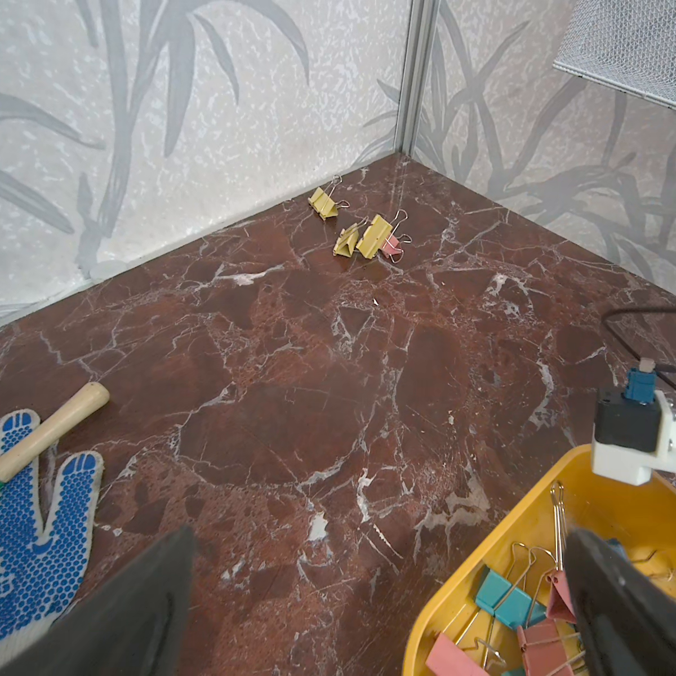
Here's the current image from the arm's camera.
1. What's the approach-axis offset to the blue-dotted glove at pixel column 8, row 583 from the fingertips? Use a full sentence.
Moving straight along its axis, the tool tip reaches the level of the blue-dotted glove at pixel column 8, row 583 after 93 mm.
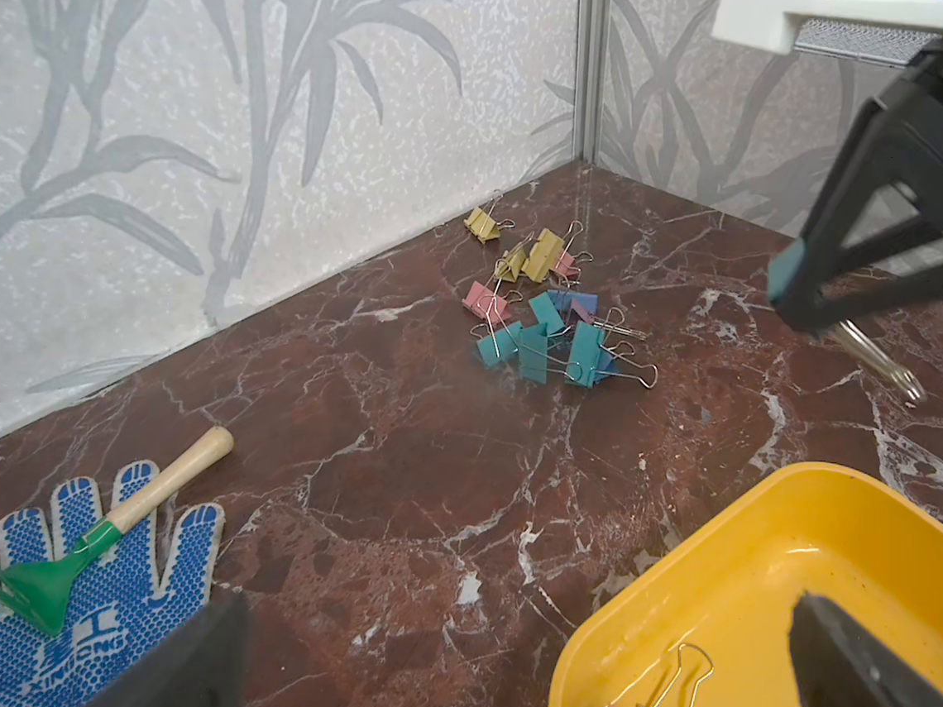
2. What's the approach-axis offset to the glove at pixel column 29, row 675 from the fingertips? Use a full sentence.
Moving straight along its axis, the tool tip reaches the level of the glove at pixel column 29, row 675 after 130 mm.
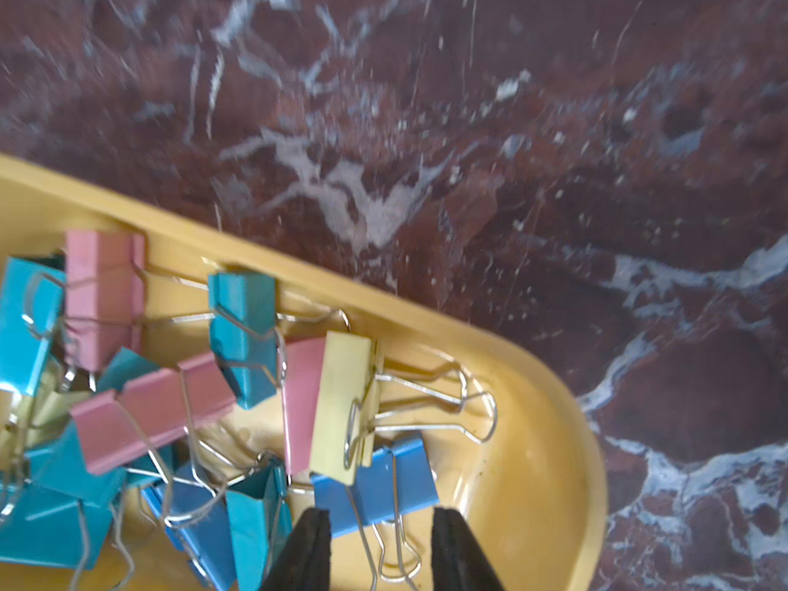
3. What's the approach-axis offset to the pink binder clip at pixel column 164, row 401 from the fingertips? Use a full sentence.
Moving straight along its axis, the tool tip reaches the level of the pink binder clip at pixel column 164, row 401 after 58 mm.
